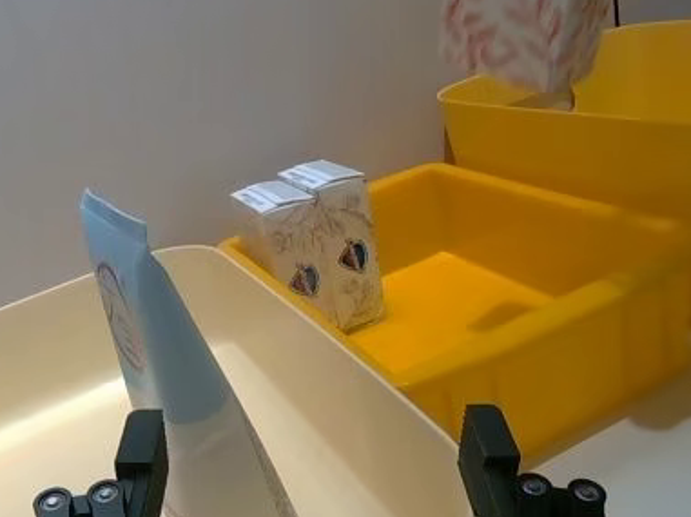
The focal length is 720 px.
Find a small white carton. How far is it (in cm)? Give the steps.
Position in the image: (350, 267)
Endpoints: (316, 162), (375, 318)
Size in the image = sqrt((375 - 316)^2 + (318 - 162)^2) = 167 px
True size ≈ 10.7 cm
Distance from the camera = focal length * true size / size in the image = 720 * 10.7 / 167 = 46.1 cm
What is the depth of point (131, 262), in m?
0.197
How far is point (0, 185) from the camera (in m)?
0.433
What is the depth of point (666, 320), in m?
0.332
